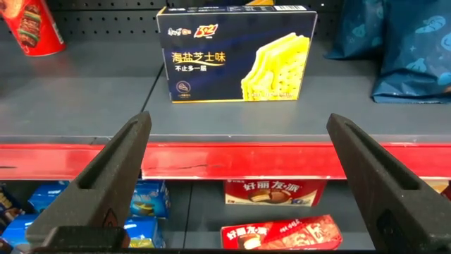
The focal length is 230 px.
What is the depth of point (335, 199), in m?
0.649
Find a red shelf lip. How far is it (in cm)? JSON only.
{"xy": [176, 161], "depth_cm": 25.4}
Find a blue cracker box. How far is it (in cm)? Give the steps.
Position in the image: (235, 46)
Edge pixels: (163, 55), (308, 52)
Apparent span = sqrt((308 - 163)^2 + (55 - 52)^2) = 145 px
True span ≈ 16.6 cm
Depth = focal length * true span / apparent span = 230 * 16.6 / 145 = 26.3 cm
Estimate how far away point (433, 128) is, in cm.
25.4
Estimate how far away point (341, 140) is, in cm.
11.3
